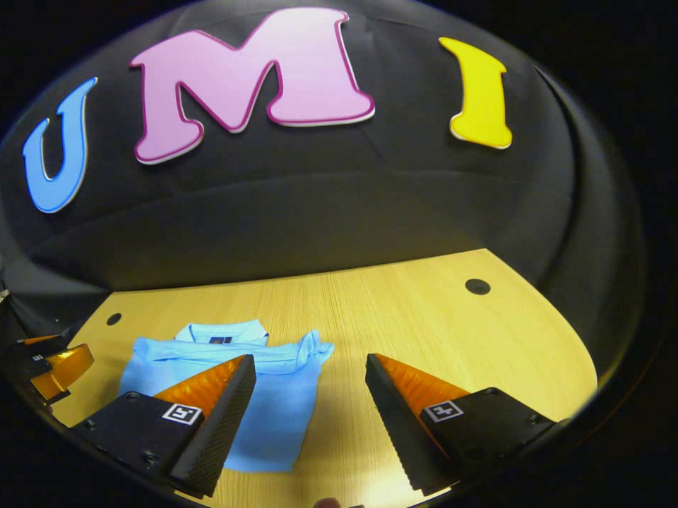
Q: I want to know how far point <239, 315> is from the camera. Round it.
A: 37 centimeters
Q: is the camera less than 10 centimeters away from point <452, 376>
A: No
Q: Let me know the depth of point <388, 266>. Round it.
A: 49 centimeters
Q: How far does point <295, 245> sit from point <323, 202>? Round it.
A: 11 centimeters
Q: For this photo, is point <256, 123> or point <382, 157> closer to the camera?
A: Point <256, 123>
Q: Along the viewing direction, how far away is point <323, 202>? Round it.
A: 36 centimeters
